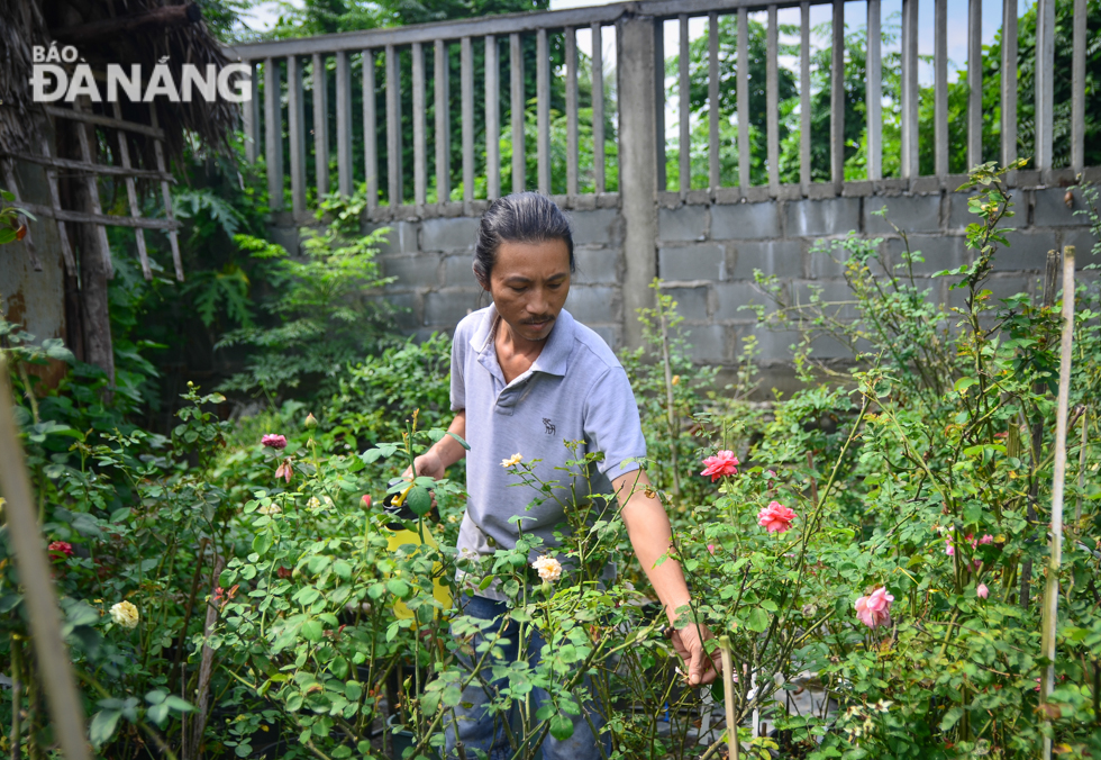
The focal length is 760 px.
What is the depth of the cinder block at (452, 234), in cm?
510.5
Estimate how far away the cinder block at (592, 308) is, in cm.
489.8
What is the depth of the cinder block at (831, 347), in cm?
448.4
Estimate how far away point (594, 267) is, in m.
4.86
